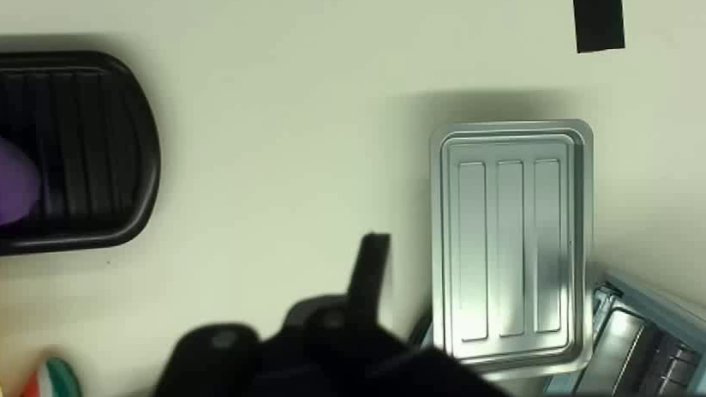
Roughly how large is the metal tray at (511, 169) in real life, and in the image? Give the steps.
True size ≈ 22.3 cm
Opposite edges: (511, 122), (514, 377)
Size in pixels = √((514 − 511)² + (377 − 122)²) = 255 px
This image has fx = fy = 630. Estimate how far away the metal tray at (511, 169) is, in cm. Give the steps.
Depth = focal length × true size ÷ size in pixels = 630 × 22.3 ÷ 255 = 55.1 cm
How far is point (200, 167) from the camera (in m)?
0.533
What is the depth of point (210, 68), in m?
0.524
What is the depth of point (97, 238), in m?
0.498
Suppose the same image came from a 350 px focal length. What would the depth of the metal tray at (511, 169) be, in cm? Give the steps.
Depth = focal length × true size ÷ size in pixels = 350 × 22.3 ÷ 255 = 30.6 cm
